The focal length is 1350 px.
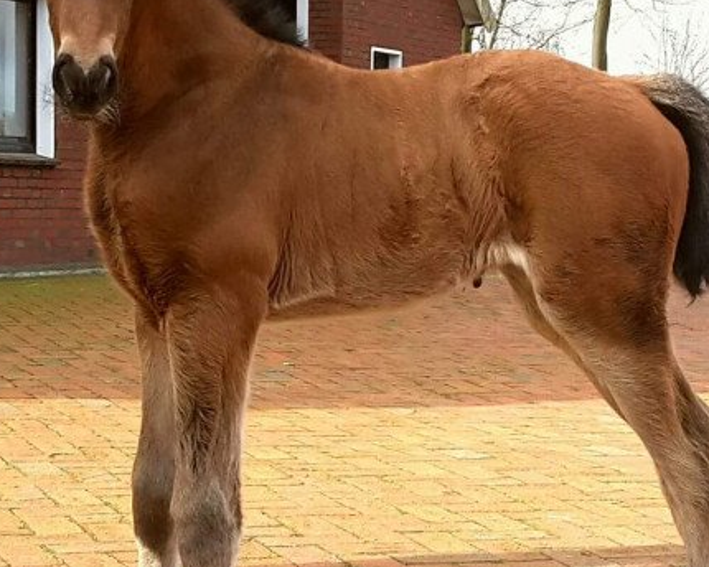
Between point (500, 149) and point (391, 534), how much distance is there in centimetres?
248

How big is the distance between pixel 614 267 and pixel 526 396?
19.9 feet

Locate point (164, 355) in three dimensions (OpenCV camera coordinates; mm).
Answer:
(-551, 208, 3906)

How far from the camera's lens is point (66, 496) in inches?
251

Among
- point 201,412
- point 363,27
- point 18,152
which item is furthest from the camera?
point 363,27

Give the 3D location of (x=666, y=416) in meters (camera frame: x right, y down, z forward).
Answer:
(0.89, 0.38, 3.84)

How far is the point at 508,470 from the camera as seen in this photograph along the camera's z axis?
7.21 meters

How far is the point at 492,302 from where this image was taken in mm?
16081

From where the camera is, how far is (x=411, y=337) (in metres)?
12.7

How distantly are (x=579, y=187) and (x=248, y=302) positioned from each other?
100cm

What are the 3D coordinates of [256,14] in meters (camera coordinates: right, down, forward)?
(-0.29, -0.79, 3.98)

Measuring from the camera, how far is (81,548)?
217 inches

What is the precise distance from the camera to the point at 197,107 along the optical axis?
374cm

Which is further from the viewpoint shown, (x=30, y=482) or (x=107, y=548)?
(x=30, y=482)

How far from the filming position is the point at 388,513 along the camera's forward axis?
622 centimetres

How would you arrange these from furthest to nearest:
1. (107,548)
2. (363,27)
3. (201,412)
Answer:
(363,27) → (107,548) → (201,412)

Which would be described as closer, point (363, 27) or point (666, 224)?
point (666, 224)

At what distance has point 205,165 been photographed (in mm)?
3642

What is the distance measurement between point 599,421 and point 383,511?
2954 mm

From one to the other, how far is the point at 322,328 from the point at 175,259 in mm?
9633

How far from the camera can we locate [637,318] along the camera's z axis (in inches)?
151

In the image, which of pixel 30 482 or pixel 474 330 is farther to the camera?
pixel 474 330

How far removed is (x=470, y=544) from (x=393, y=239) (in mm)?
2284
